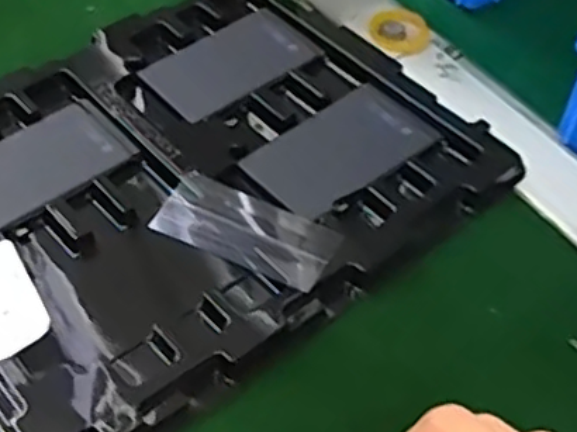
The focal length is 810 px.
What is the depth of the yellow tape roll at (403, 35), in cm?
47.2
